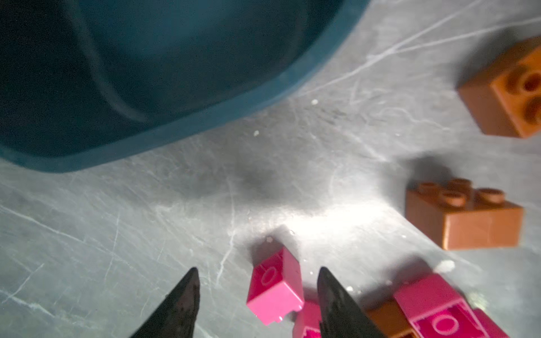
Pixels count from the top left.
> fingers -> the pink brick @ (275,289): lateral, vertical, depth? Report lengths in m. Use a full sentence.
The hand-frame displacement from the fingertips to the pink brick @ (275,289) is 0.008m to the right, 0.021m down and 0.007m forward.
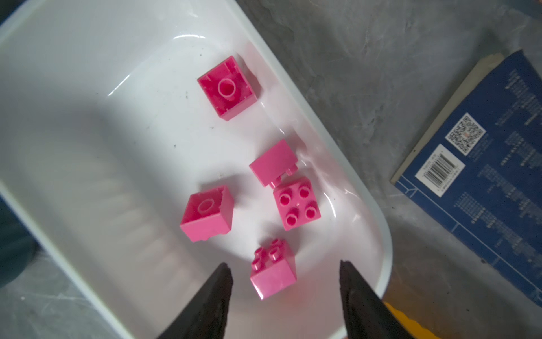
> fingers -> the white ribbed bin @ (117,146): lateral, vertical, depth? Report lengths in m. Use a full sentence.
The hand-frame displacement from the fingertips to the white ribbed bin @ (117,146) is 0.142m to the left, 0.029m up and 0.088m forward.
